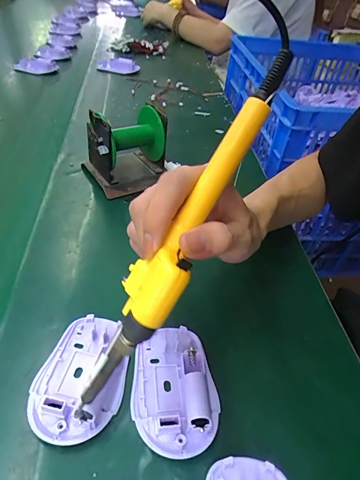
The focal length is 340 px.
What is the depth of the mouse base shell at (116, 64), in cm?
79.4
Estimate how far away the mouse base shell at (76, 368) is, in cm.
25.3
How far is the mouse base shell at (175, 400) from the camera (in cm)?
25.1
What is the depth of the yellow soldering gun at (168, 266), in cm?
20.3
